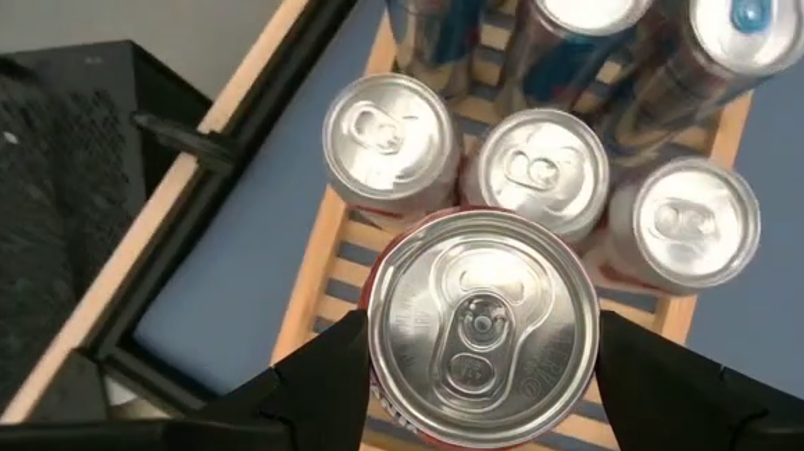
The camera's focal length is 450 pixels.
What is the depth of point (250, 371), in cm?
32.0
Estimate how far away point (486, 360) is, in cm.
10.5
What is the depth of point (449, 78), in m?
0.28
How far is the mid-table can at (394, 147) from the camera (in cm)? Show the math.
Real span ≈ 6.2 cm
Opposite edges: (329, 176), (453, 121)
Span in the image = sqrt((453 - 329)^2 + (176 - 121)^2) = 136 px
Distance = focal length * real span / span in the image = 450 * 6.2 / 136 = 20.5 cm
